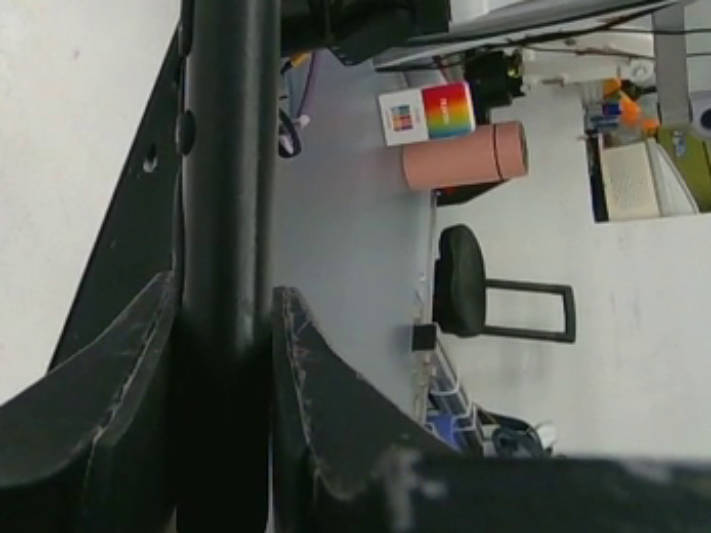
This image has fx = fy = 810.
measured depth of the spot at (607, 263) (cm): 259
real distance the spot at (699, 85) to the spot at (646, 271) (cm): 175
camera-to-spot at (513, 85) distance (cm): 151
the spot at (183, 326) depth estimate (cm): 11
